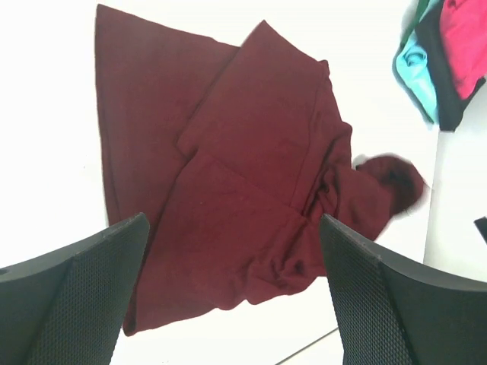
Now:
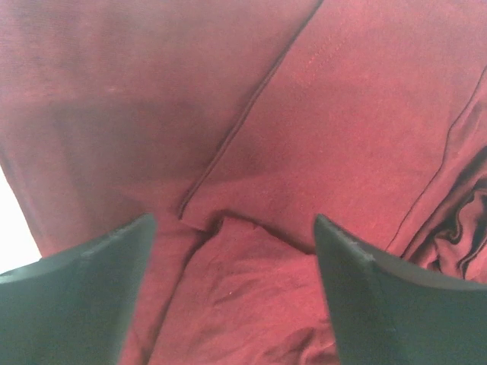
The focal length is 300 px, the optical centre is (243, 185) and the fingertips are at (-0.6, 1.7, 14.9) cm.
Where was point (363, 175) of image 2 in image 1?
[267, 139]
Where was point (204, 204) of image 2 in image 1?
[187, 140]
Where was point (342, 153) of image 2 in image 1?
[255, 126]
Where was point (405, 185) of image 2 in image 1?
[292, 153]
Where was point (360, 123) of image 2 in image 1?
[262, 110]
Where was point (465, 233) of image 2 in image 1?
[332, 190]
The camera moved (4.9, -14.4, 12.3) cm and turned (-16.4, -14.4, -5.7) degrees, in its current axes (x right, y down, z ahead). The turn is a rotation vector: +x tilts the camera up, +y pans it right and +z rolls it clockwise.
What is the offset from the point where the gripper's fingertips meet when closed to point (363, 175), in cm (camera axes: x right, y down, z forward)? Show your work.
Match in image 1: (267, 139)
Lens distortion: small
Corrected for the turn = (267, 139) rotated by (16.4, 14.4, 5.7) degrees = (363, 46)
Disparity in y = 46 - 175 = -129 px
Pixels from centre = 46 - 185 = -139 px
Depth = (focal length · move down - pixels from centre · move ahead) / disparity = (300 · (-14.4) - (-139) · 12.3) / (-129) = (-4320 - (-1709.7)) / (-129) = -2610.3 / (-129) = 20.2 cm
Right of the camera = (x - centre x) · depth / focal length = (363 - 243) · 20.2 / 300 = 8.1 cm
Down from the camera = (y - centre y) · depth / focal length = (175 - 185) · 20.2 / 300 = -0.7 cm
From the fingertips = (right, down, depth) - fingertips = (8.1, -0.7, 20.2) - (-0.6, 1.7, 14.9) = (8.7, -2.4, 5.3) cm
Between the fingers? no
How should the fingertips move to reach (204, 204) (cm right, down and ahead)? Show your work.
Match in image 1: (187, 140)
Lens distortion: small
Corrected for the turn = (187, 140) rotated by (16.4, 14.4, 5.7) degrees = (272, 45)
Disparity in y = 45 - 204 = -159 px
Pixels from centre = 45 - 185 = -140 px
Depth = (focal length · move down - pixels from centre · move ahead) / disparity = (300 · (-14.4) - (-140) · 12.3) / (-159) = (-4320 - (-1722)) / (-159) = -2598 / (-159) = 16.3 cm
Right of the camera = (x - centre x) · depth / focal length = (204 - 243) · 16.3 / 300 = -2.1 cm
Down from the camera = (y - centre y) · depth / focal length = (204 - 185) · 16.3 / 300 = 1.0 cm
From the fingertips = (right, down, depth) - fingertips = (-2.1, 1.0, 16.3) - (-0.6, 1.7, 14.9) = (-1.5, -0.7, 1.4) cm
Between the fingers? maybe
